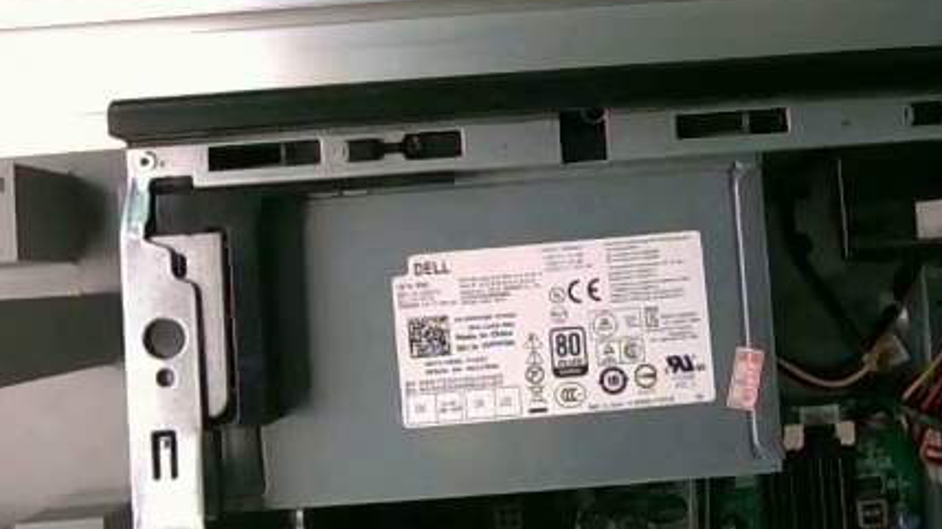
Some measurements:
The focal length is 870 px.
Question: From this vantage point, how far off is the small pink sticker @ x=747, y=367? Round it. Answer in a sentence.
Answer: The camera depth at the small pink sticker @ x=747, y=367 is 8 inches.

Question: Quick one: is the white sticker @ x=552, y=328 under 3 inches wide? Yes or no?
Answer: Yes

Question: How long is it, the white sticker @ x=552, y=328? Round it. Answer in a sentence.
Answer: A ruler laid along the white sticker @ x=552, y=328 would read about 3 inches.

Question: i need the depth for the white sticker @ x=552, y=328
Round it. Answer in a sentence.
Answer: The estimated depth of the white sticker @ x=552, y=328 from the camera is 8 inches.

